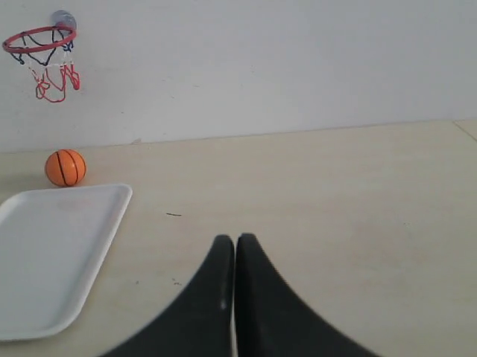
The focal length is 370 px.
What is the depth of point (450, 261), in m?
0.391
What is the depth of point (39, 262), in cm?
44.4
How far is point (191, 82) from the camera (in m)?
0.658
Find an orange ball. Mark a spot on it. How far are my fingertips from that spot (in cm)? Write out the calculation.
Where the fingertips would meet: at (235, 261), depth ≈ 12.0 cm
Orange ball: at (65, 166), depth ≈ 57.4 cm
Forward = object depth - fingertip depth = 57.4 - 12.0 = 45.4 cm
Right of the fingertips ≈ -26.7 cm
Down from the fingertips ≈ -2.7 cm
Distance = √(forward² + right² + down²) = √(45.4² + (-26.7)² + (-2.7)²) = 52.7 cm
